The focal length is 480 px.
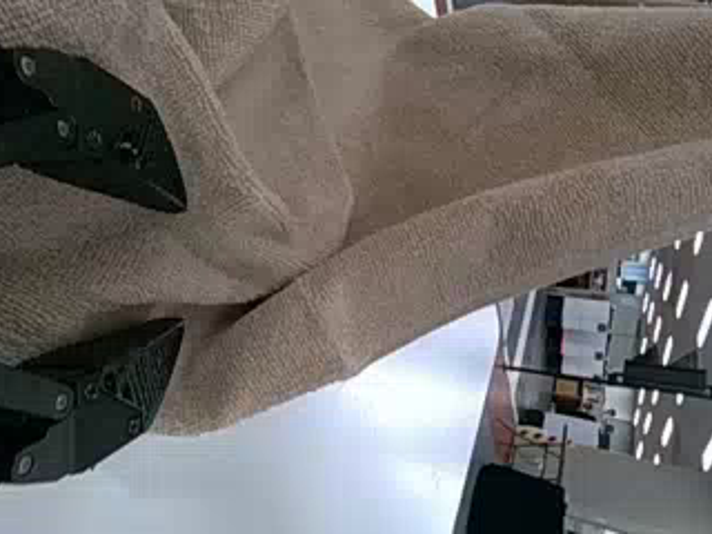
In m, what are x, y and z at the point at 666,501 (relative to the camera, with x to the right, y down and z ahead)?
(3.443, 2.607, 5.330)

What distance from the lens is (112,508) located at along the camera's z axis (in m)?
0.18

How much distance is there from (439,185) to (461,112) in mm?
44

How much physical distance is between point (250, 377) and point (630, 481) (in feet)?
22.40

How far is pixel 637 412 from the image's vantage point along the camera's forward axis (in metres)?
7.53

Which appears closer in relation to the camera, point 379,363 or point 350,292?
point 350,292

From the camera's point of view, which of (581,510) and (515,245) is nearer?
(515,245)

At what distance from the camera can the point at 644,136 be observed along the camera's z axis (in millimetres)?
240

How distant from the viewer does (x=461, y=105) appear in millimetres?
256

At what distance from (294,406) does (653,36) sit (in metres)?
0.28

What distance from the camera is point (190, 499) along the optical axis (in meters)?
0.22

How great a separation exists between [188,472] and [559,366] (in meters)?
9.14

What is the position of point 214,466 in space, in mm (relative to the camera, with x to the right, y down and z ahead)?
(-69, 98, 235)

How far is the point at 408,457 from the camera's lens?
1.600 ft

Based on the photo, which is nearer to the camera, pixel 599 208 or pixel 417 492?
pixel 599 208

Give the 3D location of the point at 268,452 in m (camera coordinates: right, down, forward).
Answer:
(-0.050, 0.106, 0.273)

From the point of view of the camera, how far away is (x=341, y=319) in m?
0.21

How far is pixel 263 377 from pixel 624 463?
7.03m

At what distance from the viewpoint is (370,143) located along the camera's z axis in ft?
0.84

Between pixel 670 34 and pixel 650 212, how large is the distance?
0.340ft

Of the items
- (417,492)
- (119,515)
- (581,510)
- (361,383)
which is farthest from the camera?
(581,510)

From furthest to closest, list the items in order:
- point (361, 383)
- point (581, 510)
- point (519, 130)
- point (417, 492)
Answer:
point (581, 510) > point (417, 492) > point (361, 383) > point (519, 130)

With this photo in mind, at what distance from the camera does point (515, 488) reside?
13.571 ft
